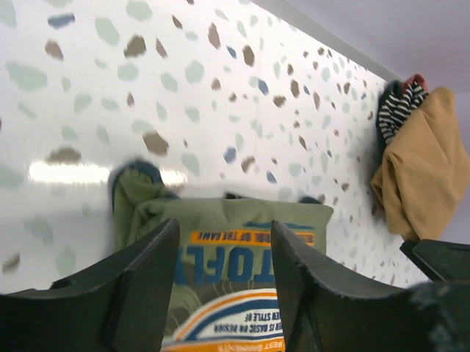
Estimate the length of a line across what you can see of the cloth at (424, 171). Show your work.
Actual span ~ 20.6 cm
Opposite edges: (397, 233), (454, 105)
Span in the image = sqrt((454 - 397)**2 + (233 - 105)**2) = 140 px
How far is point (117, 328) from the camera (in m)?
0.072
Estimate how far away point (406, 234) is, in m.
0.425
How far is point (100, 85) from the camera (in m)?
0.190
